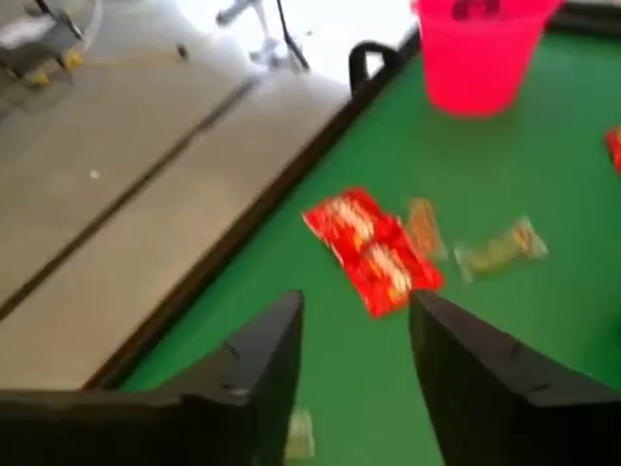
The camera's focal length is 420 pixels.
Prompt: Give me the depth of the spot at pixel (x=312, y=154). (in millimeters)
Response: 498 millimeters

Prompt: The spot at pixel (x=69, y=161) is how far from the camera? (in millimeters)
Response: 2046 millimeters

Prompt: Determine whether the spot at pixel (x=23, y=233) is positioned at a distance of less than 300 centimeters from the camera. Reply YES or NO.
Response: YES

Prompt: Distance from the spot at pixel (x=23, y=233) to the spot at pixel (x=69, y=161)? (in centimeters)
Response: 45.0 centimeters

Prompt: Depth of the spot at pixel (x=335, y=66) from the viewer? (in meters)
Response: 2.153 meters

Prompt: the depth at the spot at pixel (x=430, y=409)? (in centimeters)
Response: 9.0 centimeters

